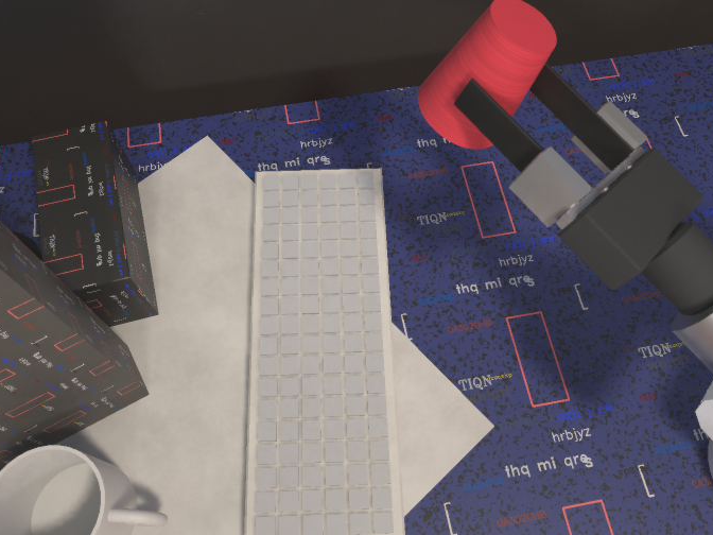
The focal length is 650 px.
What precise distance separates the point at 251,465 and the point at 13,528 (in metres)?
0.187

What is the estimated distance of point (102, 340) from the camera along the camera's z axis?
0.496 m

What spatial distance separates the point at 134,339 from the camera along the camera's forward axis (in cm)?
60.3

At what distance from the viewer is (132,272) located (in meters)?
0.543

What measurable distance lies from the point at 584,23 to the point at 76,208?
2.109ft

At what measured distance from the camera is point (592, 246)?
373 mm

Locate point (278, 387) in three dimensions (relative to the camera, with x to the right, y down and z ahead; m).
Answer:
(-0.069, 0.106, 0.572)

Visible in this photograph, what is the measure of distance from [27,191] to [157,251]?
158 mm

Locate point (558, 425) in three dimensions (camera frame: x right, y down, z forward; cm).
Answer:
(17.9, 13.9, 57.6)

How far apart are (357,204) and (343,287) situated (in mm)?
92

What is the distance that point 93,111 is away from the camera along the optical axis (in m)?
0.799

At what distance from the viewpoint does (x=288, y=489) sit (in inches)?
21.13

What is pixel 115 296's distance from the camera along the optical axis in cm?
55.5

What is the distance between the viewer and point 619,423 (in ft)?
1.894

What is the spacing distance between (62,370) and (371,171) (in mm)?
350

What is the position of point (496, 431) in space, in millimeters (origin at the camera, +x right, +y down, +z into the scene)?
(123, 144, 573)

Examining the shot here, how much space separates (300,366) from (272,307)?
2.45 inches

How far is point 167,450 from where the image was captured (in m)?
0.562
